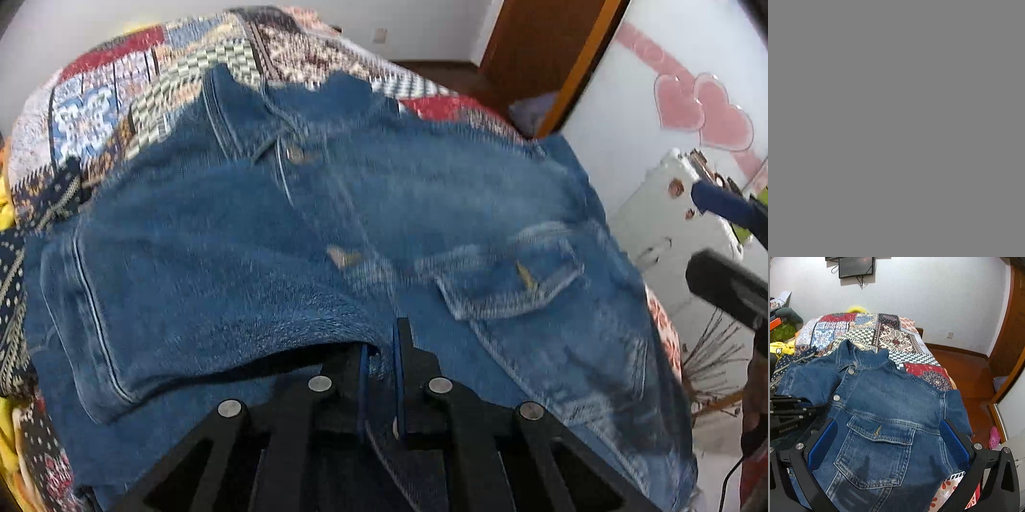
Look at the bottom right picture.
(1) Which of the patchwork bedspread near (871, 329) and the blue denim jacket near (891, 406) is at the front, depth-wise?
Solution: blue denim jacket
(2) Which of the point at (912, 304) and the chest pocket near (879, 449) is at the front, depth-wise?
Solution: chest pocket near (879, 449)
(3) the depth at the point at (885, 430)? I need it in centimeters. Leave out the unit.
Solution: 21.9
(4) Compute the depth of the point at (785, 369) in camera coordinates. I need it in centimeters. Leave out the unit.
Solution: 35.4
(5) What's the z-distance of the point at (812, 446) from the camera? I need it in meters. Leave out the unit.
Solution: 0.059
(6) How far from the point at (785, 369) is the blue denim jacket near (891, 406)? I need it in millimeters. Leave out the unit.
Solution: 493
